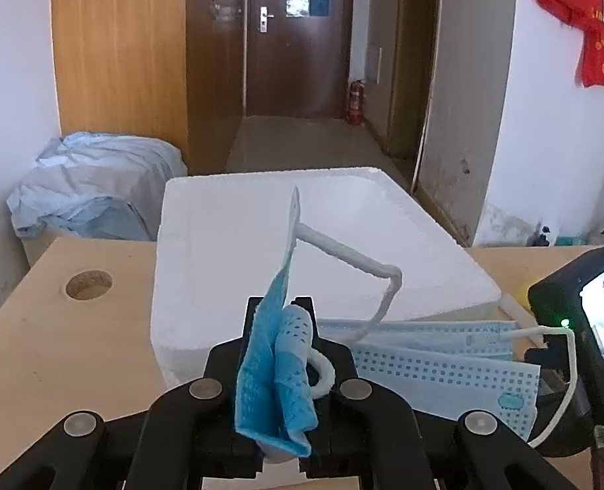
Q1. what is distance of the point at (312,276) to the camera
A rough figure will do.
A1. About 24 centimetres.

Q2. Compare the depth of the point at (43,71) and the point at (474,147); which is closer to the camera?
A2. The point at (43,71).

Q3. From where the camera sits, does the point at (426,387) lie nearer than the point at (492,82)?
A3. Yes.

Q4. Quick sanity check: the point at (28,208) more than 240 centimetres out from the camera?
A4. No.

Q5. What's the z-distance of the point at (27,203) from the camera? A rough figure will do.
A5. About 112 centimetres.

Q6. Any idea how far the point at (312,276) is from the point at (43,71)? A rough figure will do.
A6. About 160 centimetres.

